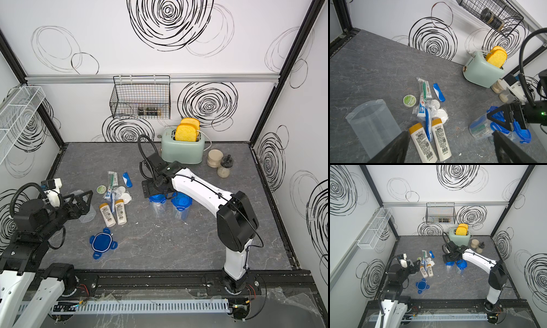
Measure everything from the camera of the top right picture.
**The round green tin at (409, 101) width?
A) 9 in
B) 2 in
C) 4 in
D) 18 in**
B) 2 in

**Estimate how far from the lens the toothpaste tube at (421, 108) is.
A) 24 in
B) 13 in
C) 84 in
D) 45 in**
B) 13 in

